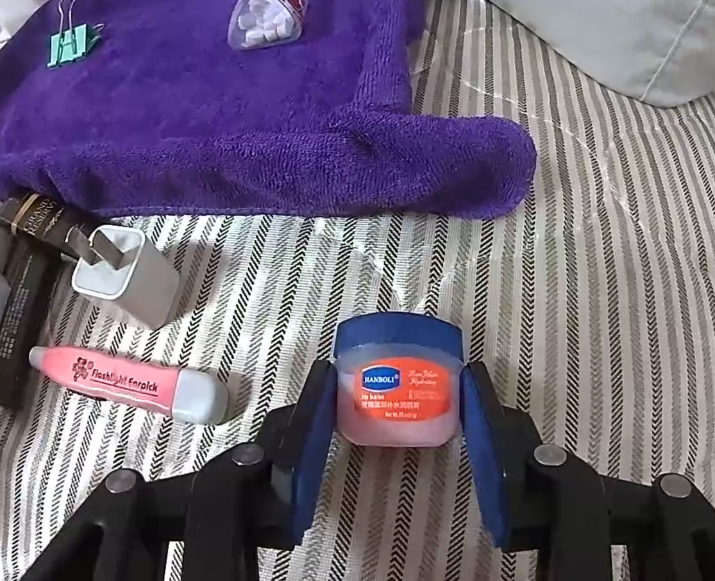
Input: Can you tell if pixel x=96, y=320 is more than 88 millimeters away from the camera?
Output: yes
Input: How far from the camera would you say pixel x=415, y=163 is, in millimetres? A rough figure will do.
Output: 120
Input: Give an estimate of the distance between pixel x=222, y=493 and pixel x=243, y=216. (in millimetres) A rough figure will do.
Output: 111
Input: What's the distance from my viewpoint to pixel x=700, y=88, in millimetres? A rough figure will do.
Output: 156
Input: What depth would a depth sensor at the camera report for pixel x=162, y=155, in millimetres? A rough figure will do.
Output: 127
